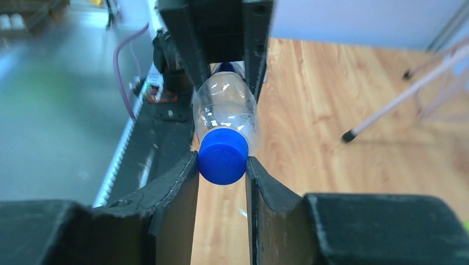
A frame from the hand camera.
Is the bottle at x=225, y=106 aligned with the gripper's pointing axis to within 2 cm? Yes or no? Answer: Yes
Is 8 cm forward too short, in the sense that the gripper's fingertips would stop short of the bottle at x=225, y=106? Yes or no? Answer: No
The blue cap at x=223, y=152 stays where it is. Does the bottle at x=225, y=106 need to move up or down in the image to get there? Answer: Down
